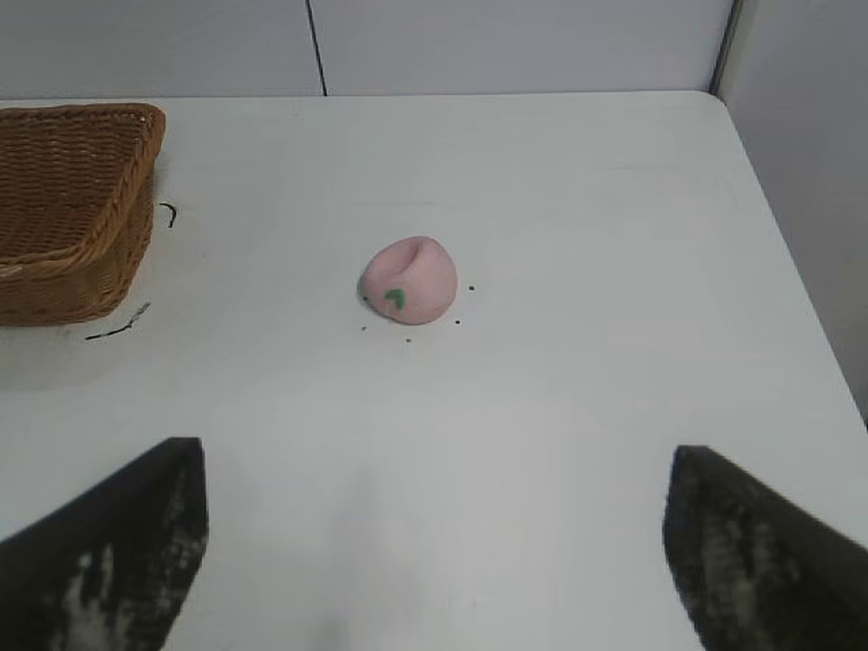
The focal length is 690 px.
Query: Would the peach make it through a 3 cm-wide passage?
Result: No
